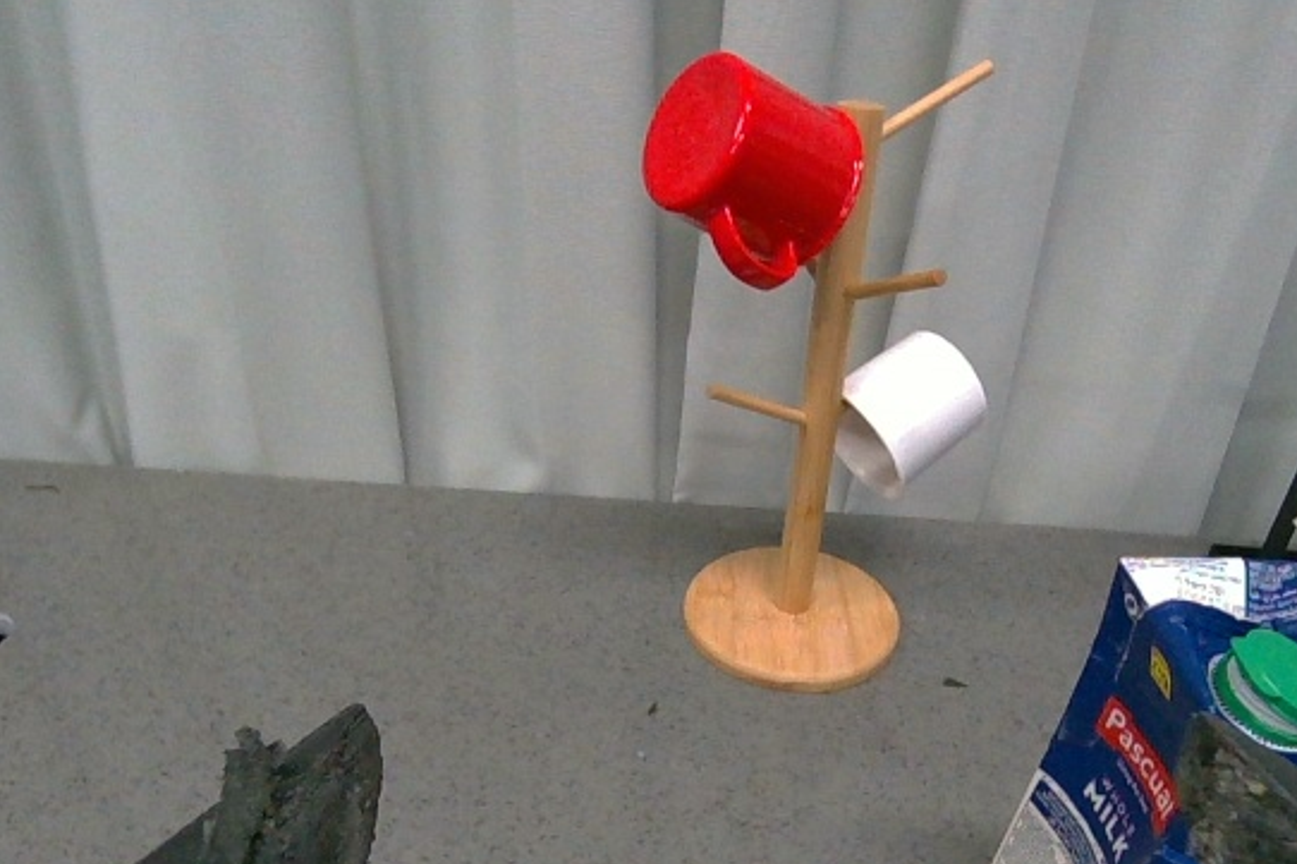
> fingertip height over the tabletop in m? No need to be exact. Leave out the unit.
0.28
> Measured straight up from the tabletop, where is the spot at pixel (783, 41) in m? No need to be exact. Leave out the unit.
0.30
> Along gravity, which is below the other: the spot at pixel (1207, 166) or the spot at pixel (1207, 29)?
spot at pixel (1207, 166)
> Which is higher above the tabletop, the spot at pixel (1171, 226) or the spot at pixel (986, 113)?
spot at pixel (986, 113)
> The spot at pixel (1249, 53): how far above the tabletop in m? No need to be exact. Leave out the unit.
0.31
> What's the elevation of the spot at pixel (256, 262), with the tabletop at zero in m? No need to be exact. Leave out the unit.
0.16
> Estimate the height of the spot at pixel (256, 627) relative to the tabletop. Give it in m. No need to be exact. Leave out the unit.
0.00
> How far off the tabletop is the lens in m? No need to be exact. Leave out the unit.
0.35
